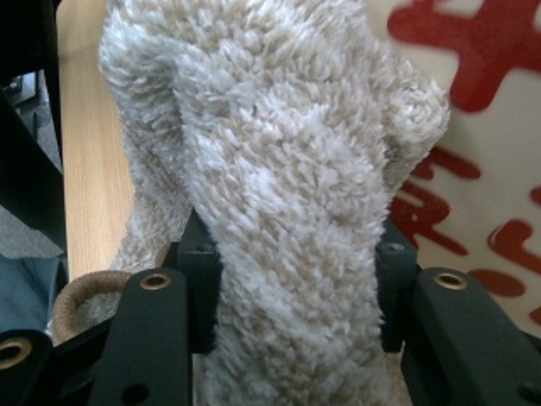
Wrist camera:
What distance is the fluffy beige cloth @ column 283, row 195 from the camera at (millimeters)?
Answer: Approx. 72 mm
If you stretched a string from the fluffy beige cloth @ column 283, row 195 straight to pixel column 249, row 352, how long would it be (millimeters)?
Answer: Approx. 32 mm
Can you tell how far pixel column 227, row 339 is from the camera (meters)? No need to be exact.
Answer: Approx. 0.08 m
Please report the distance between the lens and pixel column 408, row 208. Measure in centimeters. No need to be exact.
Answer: Approx. 12 cm
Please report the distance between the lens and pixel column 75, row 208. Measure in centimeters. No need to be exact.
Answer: Approx. 20 cm
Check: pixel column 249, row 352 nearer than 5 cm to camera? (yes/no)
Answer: No
